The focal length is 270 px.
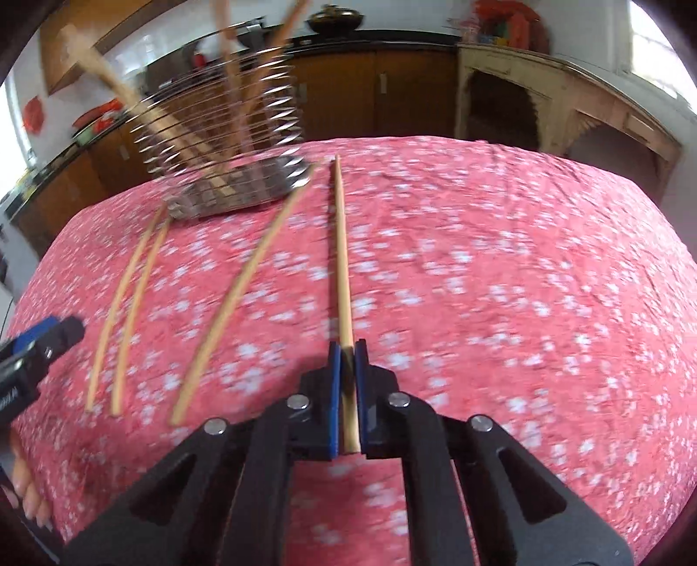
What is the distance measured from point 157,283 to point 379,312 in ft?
0.54

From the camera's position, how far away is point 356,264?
0.532 feet

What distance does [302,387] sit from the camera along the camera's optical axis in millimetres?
89

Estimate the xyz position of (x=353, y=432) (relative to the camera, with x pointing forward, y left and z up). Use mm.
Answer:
(100, -2, -62)

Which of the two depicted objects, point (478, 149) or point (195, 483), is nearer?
point (195, 483)

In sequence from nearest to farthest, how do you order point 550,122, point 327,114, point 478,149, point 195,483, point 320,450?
point 195,483, point 320,450, point 478,149, point 550,122, point 327,114

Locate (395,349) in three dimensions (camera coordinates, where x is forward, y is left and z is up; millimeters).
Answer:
(125, -23, -31)

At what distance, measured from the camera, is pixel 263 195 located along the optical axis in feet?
0.68

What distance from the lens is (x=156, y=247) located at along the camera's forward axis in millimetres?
192

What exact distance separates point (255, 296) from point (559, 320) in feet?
0.61

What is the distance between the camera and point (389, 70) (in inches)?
35.44

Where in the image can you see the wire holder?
(218, 144)

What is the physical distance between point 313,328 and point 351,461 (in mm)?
69

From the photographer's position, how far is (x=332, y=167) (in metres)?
0.24

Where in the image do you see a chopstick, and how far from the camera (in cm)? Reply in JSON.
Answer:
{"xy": [341, 244], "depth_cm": 17.2}

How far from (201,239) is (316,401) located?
174 mm

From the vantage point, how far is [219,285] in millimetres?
160

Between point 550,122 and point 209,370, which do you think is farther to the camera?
point 550,122

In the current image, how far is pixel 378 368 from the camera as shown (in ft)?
0.32
